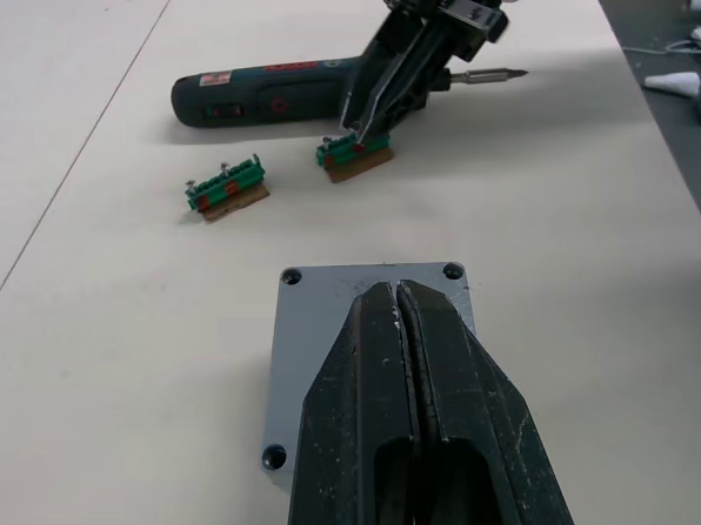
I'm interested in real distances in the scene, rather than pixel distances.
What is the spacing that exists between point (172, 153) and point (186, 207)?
0.056 m

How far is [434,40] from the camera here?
221 millimetres

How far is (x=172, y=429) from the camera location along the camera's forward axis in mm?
195

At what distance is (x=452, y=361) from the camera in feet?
0.217

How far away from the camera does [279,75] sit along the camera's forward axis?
0.274 meters

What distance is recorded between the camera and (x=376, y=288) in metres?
0.085

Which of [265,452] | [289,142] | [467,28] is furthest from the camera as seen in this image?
[289,142]

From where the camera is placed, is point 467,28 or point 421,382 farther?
point 467,28

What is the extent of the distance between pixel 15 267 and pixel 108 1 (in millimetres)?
327

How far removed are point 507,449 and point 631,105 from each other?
1.009ft

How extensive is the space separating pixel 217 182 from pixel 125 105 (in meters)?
0.148

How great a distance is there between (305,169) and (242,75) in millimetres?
69

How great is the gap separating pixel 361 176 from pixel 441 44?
3.18 inches

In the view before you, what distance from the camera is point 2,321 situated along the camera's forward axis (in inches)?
9.29

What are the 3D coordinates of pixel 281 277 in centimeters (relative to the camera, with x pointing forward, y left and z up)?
(15.9, 2.4, -0.5)

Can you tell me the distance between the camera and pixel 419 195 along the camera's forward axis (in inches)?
9.78

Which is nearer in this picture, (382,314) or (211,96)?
(382,314)

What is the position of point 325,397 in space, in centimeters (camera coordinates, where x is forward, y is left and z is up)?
(6.4, 0.4, -1.9)

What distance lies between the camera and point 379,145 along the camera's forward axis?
269 mm

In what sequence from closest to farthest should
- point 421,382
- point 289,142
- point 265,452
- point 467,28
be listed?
point 421,382, point 265,452, point 467,28, point 289,142

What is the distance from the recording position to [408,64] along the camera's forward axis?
0.751 ft

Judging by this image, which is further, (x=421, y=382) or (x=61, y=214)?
(x=61, y=214)

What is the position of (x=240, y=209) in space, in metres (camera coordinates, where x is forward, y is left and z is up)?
(0.266, 0.063, 0.031)
